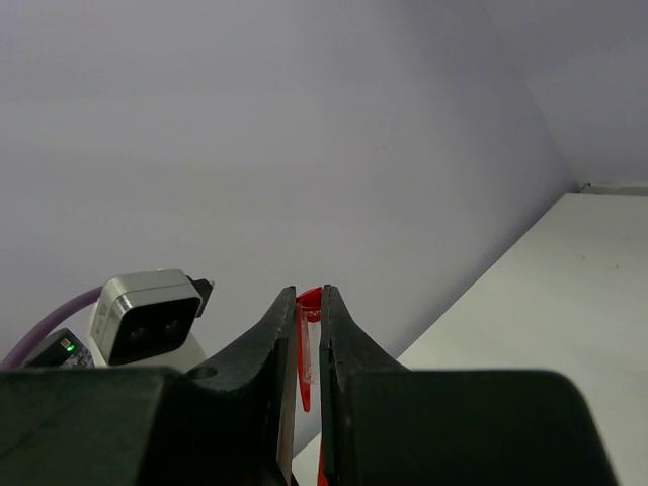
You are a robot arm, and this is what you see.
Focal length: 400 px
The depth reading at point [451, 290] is 68 centimetres.
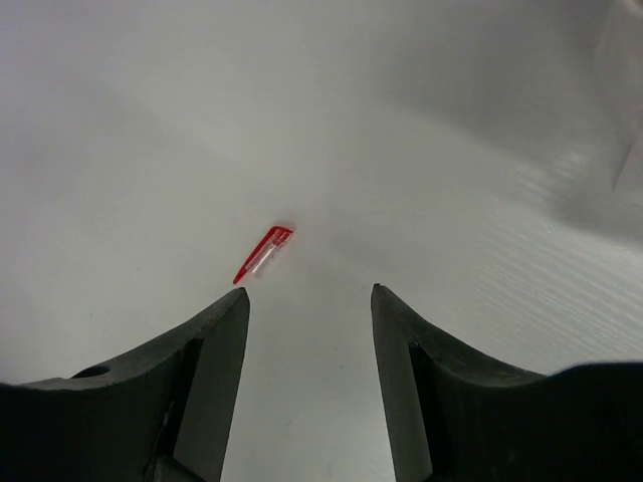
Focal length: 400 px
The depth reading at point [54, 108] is 30 centimetres.
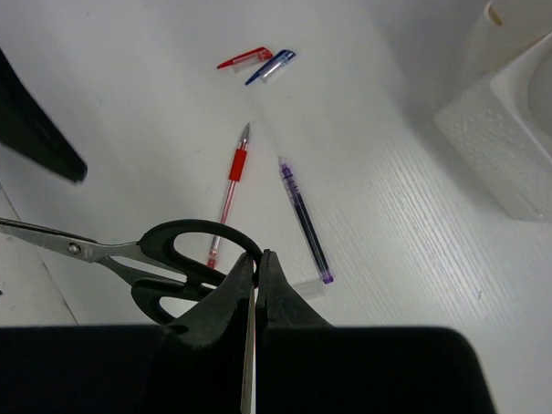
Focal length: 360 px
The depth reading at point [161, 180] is 34 centimetres.
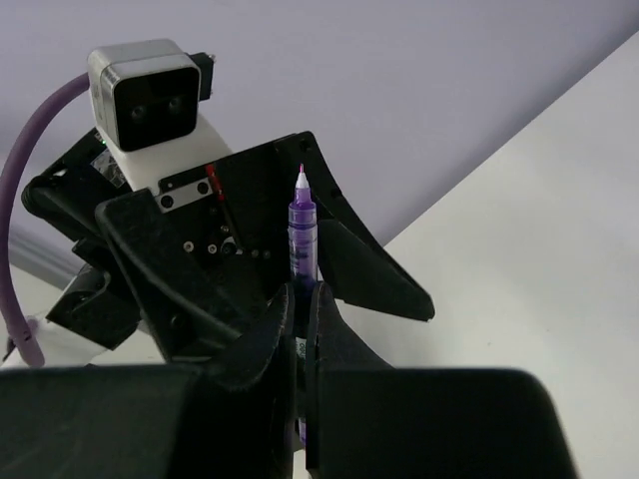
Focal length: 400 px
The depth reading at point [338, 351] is 8 centimetres.
